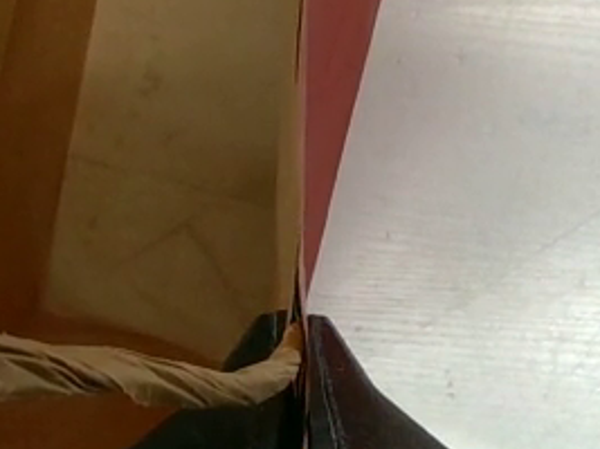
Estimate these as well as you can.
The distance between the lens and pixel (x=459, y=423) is 37.4 cm.
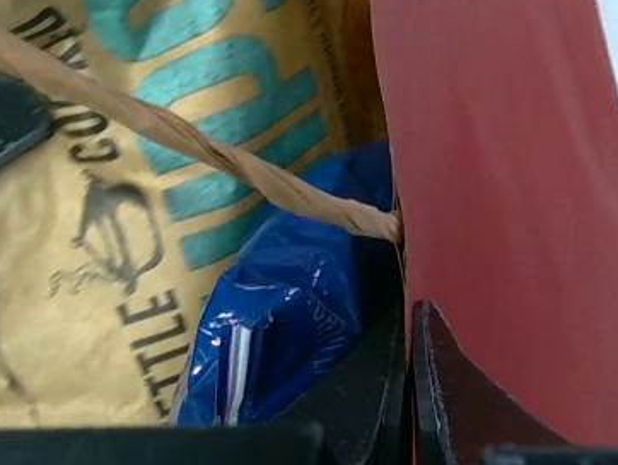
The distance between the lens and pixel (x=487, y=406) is 8.4 cm.
